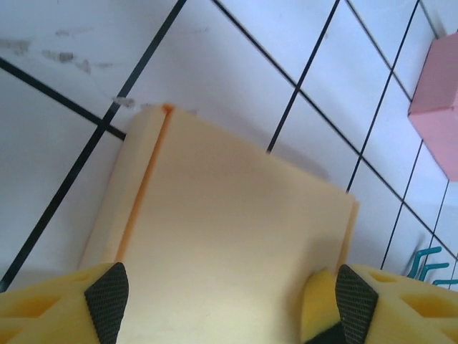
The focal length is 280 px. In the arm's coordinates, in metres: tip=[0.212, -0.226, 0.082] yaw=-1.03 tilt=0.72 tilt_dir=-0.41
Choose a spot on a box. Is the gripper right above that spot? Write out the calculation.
Box: pixel (229, 230)
Spot straight below the gripper: (176, 243)
Gap right in the image ~ 0.028 m
Gap up in the image ~ 0.002 m
Image right, in the arm's axes = (cos(yaw), sin(yaw)) = (cos(-1.03), sin(-1.03)) = (0.515, -0.857)
Image up, in the arm's axes = (-sin(yaw), cos(yaw)) = (0.857, 0.515)
Move = gap right * image right + gap up * image up = 0.028 * (0.515, -0.857) + 0.002 * (0.857, 0.515) = (0.016, -0.023) m
Goal = tip + move = (0.212, -0.226) + (0.016, -0.023) = (0.228, -0.249) m
Length of the move = sqrt(0.016**2 + (-0.023)**2) = 0.028 m
Lined up (within 0.02 m)? 0.028 >= 0.02, so no
